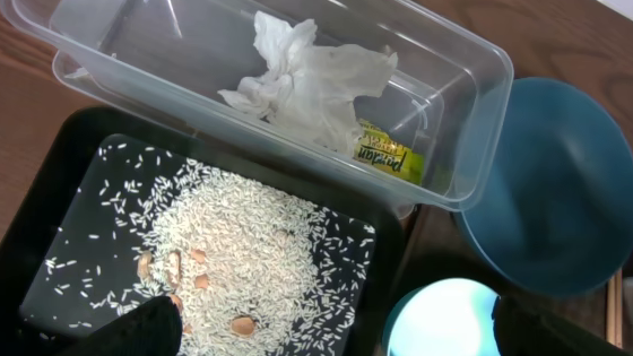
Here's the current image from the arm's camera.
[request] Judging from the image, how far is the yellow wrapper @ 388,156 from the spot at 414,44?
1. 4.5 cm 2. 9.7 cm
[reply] 2
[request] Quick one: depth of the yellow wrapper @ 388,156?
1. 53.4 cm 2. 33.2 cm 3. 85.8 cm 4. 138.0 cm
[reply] 2
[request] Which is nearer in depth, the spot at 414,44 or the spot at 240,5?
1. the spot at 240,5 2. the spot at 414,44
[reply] 2
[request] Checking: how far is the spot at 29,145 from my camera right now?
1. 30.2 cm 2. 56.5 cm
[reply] 1
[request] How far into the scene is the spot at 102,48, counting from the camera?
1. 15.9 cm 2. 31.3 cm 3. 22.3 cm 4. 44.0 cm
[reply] 2
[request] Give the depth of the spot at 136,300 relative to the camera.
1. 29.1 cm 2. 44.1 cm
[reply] 1
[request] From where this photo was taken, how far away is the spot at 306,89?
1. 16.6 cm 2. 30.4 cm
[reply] 2
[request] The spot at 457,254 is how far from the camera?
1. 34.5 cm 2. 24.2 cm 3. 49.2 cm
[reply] 1
